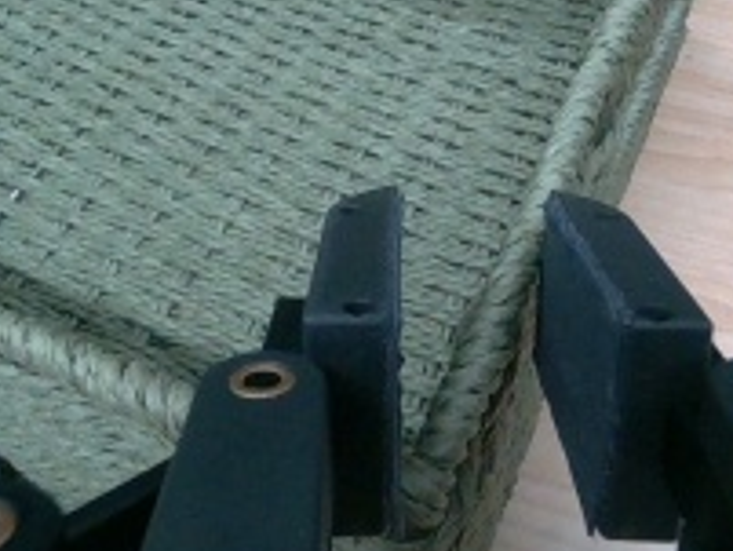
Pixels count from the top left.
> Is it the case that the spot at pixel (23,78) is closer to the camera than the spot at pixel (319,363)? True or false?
false
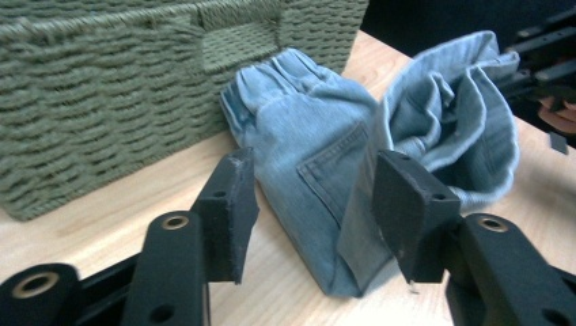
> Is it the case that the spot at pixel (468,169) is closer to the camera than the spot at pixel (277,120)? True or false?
true
